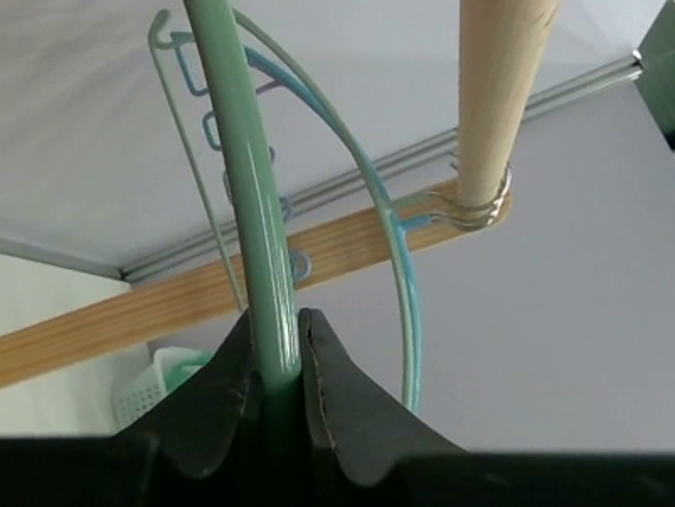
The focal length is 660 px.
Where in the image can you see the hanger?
(234, 118)

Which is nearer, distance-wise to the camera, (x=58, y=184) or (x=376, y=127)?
(x=58, y=184)

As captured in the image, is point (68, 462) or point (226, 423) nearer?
point (68, 462)

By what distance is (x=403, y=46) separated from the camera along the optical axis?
0.784 metres

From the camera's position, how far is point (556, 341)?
1.072 m

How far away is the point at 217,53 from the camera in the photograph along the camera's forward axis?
98 mm

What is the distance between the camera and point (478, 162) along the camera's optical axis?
0.354 metres

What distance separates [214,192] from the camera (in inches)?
38.82

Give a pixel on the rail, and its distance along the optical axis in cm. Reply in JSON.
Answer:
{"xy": [524, 0], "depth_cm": 17.8}

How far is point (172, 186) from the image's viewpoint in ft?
3.040

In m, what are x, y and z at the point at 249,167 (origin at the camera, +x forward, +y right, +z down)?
(0.101, -0.014, -0.013)

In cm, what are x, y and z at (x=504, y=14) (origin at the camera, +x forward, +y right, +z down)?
(18.6, 4.6, -6.7)

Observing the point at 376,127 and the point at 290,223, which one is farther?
the point at 290,223

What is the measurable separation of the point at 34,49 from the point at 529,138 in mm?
823

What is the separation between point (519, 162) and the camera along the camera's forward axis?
1.120 metres

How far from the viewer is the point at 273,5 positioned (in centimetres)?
60.9

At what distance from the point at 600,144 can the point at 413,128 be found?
0.307 metres

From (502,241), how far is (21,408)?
763 millimetres

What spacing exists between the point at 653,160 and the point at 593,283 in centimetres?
21.8
